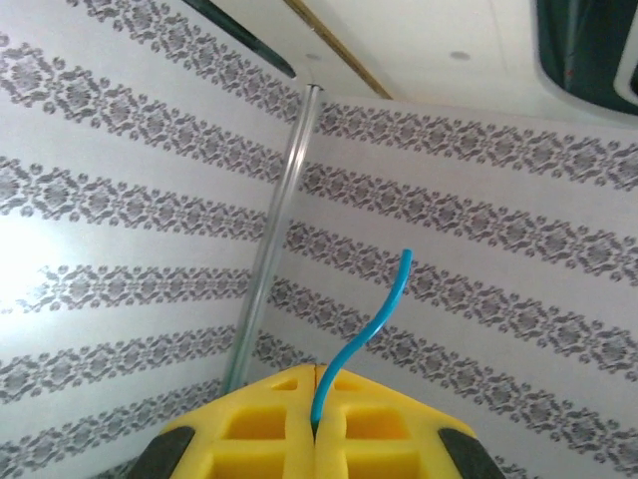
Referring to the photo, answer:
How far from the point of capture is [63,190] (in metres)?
0.524

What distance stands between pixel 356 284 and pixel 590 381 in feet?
1.365

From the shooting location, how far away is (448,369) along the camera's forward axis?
2.305ft

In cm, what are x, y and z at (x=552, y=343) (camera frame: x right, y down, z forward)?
(38.5, 16.2, 62.2)

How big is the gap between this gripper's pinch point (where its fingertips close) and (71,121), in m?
0.557

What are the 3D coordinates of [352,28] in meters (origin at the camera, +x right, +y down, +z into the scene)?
(0.271, -1.452, 2.642)

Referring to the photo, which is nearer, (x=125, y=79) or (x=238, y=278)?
(x=125, y=79)

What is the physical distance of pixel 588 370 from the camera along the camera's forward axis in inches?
23.47

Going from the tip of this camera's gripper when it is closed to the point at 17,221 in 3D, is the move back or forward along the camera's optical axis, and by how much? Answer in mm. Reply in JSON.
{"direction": "forward", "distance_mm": 397}

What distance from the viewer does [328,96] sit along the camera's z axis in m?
0.854

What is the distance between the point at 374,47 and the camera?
280.7cm

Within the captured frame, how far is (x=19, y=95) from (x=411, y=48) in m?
2.761

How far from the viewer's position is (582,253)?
0.606 m

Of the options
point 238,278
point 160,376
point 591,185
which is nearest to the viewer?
point 591,185

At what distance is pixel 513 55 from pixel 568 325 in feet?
8.048

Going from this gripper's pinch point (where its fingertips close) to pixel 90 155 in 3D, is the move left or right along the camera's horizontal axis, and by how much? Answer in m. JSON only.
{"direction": "left", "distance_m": 0.310}

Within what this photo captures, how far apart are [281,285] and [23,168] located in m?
0.542

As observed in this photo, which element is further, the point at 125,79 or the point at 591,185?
the point at 591,185

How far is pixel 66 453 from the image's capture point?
64.5cm

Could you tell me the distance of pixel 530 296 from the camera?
640 millimetres

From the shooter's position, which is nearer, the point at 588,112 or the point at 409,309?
the point at 409,309

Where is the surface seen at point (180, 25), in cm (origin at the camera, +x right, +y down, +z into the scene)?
(-20.1, -33.2, 59.4)

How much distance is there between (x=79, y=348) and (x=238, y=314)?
35.7 centimetres

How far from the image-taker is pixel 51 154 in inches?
19.71

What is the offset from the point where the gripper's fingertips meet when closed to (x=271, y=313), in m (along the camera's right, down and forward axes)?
(-0.095, 0.130, 0.814)

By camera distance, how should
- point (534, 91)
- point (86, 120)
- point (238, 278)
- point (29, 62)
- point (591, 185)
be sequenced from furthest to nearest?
point (534, 91) → point (238, 278) → point (591, 185) → point (86, 120) → point (29, 62)

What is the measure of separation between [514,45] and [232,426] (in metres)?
2.928
